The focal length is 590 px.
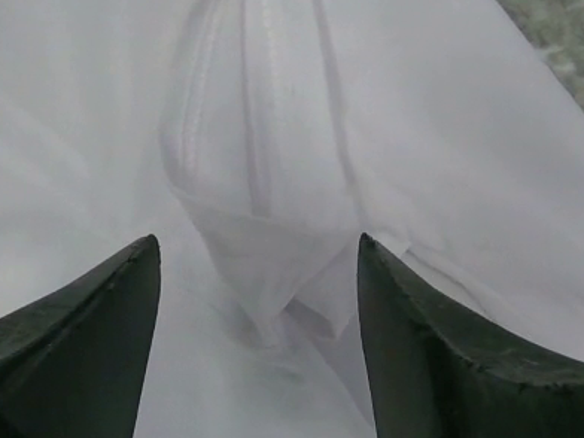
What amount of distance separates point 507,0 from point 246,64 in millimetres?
96

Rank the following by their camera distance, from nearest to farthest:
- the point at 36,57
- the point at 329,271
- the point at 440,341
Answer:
the point at 440,341 < the point at 36,57 < the point at 329,271

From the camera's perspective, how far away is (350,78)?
20.2cm

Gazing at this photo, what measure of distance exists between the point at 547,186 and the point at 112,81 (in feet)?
0.531

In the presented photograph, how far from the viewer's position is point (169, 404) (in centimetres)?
22.2

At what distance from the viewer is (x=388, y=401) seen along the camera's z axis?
4.21 inches

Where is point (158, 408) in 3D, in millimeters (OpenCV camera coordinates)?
(-50, 71, 222)

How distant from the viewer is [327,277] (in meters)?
0.214

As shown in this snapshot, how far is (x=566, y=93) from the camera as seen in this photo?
0.212 meters

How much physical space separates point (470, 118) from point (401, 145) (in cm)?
2.7

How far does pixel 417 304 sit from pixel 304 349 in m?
0.130

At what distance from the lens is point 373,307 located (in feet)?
0.400

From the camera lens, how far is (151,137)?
0.648 ft

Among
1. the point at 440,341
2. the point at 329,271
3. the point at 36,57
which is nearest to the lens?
the point at 440,341

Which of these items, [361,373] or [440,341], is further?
[361,373]

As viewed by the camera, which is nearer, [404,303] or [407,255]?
[404,303]

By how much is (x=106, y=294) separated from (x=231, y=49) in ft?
0.379

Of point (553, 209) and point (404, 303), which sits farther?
point (553, 209)

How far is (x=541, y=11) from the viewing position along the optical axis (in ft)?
0.679

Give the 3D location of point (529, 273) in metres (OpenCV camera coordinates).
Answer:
(0.090, 0.020, 0.227)

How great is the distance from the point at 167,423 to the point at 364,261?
0.127m

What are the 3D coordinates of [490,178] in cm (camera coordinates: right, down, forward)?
(7.3, -1.5, 21.8)

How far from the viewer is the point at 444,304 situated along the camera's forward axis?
0.329 ft
